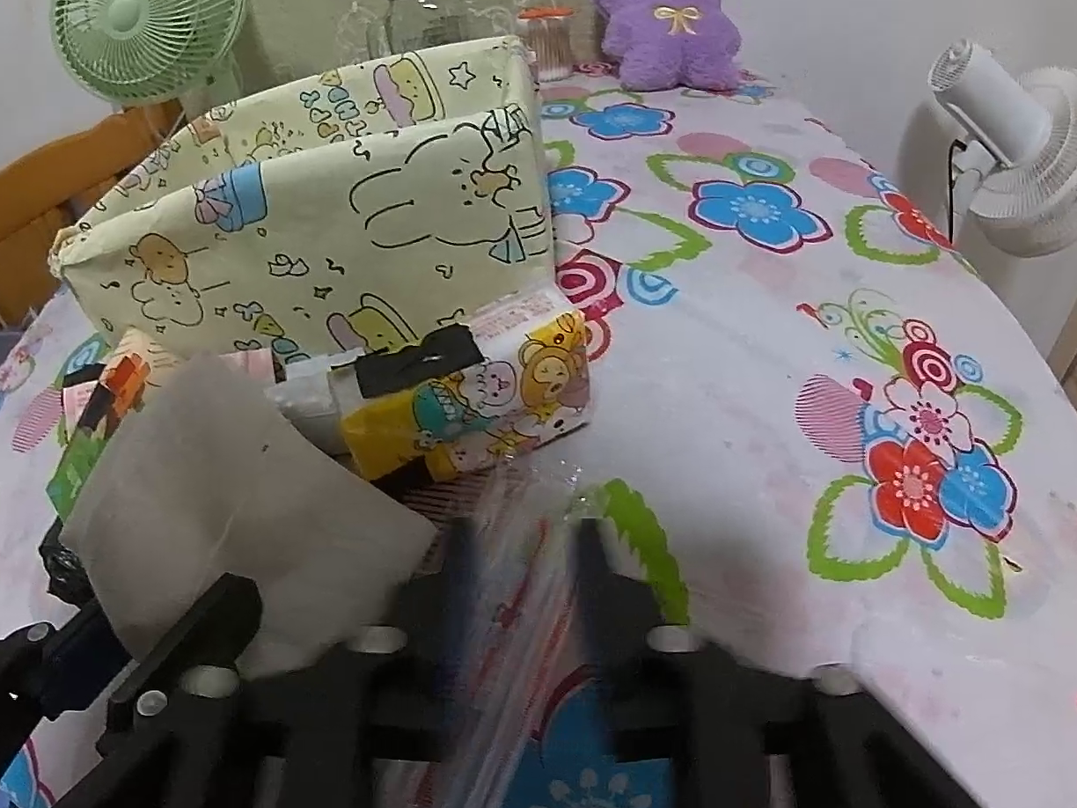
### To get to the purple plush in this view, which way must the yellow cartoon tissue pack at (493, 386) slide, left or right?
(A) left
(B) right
(B) right

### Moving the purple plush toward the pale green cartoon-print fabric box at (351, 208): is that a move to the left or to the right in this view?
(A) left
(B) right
(A) left

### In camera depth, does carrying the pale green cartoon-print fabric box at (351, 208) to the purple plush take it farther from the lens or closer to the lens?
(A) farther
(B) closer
(A) farther

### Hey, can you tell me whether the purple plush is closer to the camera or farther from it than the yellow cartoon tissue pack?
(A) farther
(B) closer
(A) farther

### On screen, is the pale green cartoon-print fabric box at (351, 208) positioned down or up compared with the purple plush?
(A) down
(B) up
(A) down

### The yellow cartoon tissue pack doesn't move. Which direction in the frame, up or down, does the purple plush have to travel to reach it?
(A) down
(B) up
(A) down

